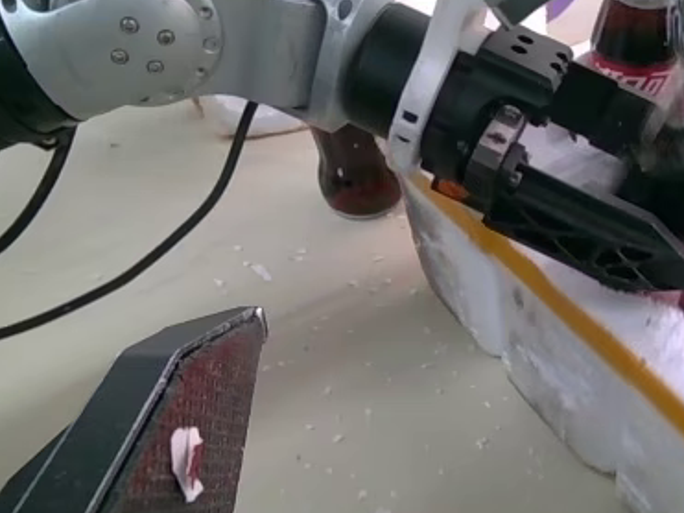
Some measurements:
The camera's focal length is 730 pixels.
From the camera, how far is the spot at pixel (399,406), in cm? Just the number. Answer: 35.0
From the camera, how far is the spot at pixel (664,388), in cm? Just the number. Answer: 21.8
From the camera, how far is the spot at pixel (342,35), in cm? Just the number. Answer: 23.8
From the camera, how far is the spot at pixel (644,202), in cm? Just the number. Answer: 24.7
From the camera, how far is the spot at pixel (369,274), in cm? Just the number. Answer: 42.8
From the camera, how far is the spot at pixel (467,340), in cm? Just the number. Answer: 37.2
